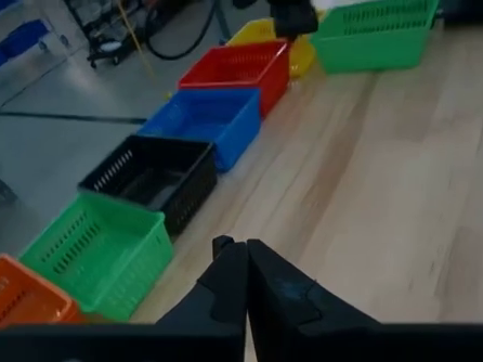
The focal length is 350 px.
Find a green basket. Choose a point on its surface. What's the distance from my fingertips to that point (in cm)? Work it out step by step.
Where the fingertips would meet: at (250, 260), depth: about 11.0 cm
Green basket: at (370, 37), depth: about 47.9 cm
Forward = object depth - fingertip depth = 47.9 - 11.0 = 36.9 cm
Right of the fingertips: about 20.1 cm
Down from the fingertips: about -24.2 cm
Distance = sqrt(forward^2 + right^2 + down^2) = sqrt(36.9^2 + 20.1^2 + (-24.2)^2) = 48.5 cm
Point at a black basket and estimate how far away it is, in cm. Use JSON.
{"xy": [156, 172], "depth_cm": 50.2}
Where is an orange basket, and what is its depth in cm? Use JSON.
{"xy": [10, 297], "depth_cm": 39.2}
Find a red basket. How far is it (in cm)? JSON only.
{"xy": [248, 65], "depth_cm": 59.5}
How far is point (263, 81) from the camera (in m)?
0.491
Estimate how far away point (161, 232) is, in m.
0.351
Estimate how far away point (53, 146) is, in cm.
277.6
